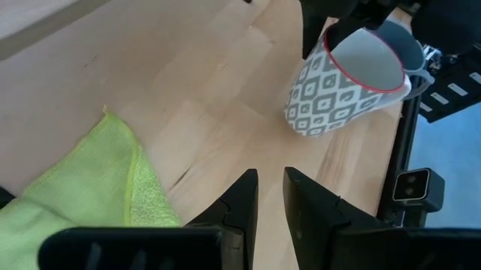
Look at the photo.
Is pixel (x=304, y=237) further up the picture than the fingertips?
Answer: Nope.
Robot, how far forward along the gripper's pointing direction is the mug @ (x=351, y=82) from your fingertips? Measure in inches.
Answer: The mug @ (x=351, y=82) lies ahead of the gripper tips, along the gripper axis, by 4.5 in.
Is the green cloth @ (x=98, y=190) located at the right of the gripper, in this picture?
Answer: nope
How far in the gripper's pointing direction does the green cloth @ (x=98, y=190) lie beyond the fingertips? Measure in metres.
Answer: Ignoring sideways offset, the green cloth @ (x=98, y=190) is ahead of the fingertips along the tool axis by 0.099 m.
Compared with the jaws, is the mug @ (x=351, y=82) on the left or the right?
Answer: With respect to the fingers, the mug @ (x=351, y=82) is located on the right.
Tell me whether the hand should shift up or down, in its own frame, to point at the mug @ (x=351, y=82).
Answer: To aim directly at the mug @ (x=351, y=82), the end effector must shift, in its own frame, up.
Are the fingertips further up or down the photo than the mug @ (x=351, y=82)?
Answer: The fingertips are further down in the photo.
